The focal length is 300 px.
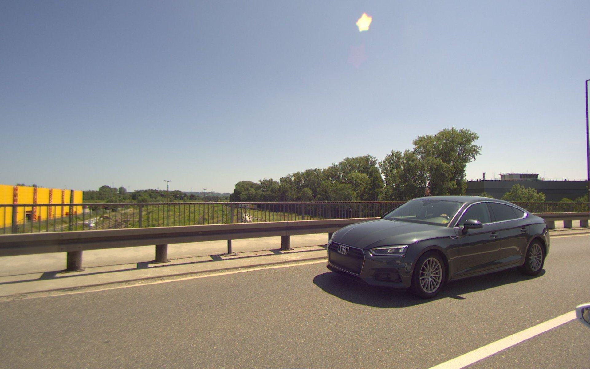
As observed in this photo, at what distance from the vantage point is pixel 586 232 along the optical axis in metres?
11.2

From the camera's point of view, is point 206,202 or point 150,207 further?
point 206,202

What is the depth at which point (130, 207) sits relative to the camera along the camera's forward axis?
785cm

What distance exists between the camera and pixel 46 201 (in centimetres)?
694

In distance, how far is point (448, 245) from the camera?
15.1ft

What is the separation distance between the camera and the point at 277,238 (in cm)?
835

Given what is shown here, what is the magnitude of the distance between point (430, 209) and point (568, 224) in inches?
428

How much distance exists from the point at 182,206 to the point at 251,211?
2054 millimetres

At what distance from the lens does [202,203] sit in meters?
8.79

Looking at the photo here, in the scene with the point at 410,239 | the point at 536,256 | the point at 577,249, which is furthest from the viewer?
the point at 577,249

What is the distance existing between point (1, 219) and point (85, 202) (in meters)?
1.54

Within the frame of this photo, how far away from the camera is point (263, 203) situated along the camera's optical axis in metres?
9.67

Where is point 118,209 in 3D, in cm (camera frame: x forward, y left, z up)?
(779, 460, -57)

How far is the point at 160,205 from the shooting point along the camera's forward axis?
8198 millimetres

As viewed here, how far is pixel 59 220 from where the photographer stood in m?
7.09

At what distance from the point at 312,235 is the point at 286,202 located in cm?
184

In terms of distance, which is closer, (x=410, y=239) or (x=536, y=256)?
(x=410, y=239)

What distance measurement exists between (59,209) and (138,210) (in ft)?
5.40

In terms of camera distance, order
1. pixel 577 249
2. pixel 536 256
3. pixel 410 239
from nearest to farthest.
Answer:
pixel 410 239 → pixel 536 256 → pixel 577 249

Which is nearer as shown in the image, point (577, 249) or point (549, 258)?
point (549, 258)

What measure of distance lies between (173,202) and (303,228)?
3867 mm

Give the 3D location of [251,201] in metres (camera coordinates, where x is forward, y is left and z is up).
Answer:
(9.50, 1.44, -0.44)

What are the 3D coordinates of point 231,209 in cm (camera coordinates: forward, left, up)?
(920, 201, -67)
